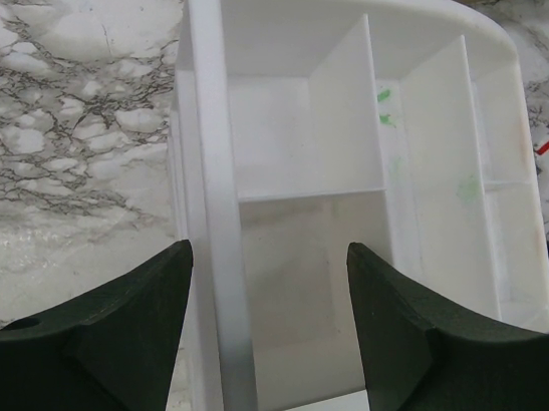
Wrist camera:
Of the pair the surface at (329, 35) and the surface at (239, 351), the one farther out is the surface at (329, 35).
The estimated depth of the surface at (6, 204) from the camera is 0.327 meters.
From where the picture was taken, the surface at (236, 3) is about 0.128 meters away.
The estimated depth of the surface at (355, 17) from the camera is 0.145 meters.
